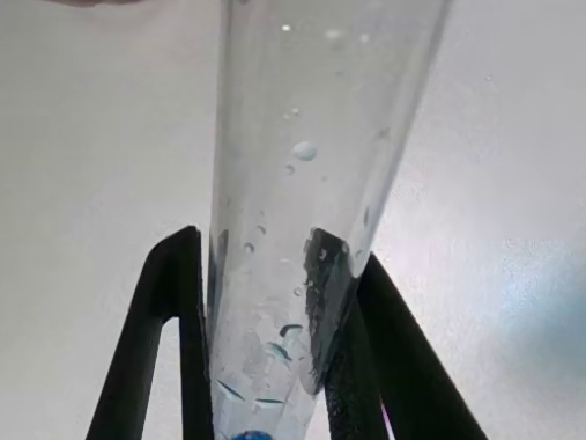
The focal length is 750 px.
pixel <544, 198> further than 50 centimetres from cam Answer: nope
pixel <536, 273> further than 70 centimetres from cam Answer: nope
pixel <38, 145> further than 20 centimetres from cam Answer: yep
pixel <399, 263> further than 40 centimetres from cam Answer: nope
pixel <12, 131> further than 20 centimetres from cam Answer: yep
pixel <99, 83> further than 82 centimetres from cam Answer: nope
